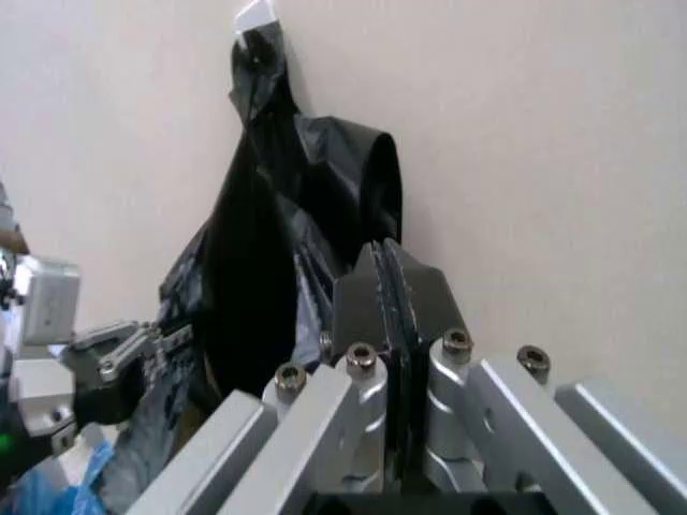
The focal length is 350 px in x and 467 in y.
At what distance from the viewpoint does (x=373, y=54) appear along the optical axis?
34.0 centimetres

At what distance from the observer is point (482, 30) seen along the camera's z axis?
0.991ft

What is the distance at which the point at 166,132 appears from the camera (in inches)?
17.87

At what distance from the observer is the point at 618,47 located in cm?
27.2

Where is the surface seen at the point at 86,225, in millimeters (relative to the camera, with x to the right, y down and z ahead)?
(-408, -41, 555)

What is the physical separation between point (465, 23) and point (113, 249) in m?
0.547

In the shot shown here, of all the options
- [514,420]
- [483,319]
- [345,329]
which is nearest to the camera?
[514,420]

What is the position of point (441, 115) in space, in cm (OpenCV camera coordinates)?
(9.7, -10.3, 33.1)

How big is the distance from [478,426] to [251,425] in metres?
0.052

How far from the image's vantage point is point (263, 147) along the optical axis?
35.1cm

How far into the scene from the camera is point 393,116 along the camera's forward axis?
34.7 cm

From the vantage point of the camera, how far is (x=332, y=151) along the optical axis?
277 mm

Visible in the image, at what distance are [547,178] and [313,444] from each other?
32.3 centimetres

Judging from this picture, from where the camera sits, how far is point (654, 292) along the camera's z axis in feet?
0.988

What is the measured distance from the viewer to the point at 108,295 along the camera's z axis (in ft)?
1.896

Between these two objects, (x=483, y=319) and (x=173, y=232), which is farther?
(x=173, y=232)

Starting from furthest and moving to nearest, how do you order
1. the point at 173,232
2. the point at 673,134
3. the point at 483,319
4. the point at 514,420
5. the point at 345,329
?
1. the point at 173,232
2. the point at 483,319
3. the point at 673,134
4. the point at 345,329
5. the point at 514,420

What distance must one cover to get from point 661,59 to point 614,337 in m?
0.179

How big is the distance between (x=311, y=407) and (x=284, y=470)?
13 mm

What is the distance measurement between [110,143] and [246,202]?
277mm

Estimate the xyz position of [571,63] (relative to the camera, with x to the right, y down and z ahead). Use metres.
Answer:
(0.192, -0.121, 0.285)

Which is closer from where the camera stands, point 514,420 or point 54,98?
point 514,420

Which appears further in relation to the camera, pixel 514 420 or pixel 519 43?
pixel 519 43
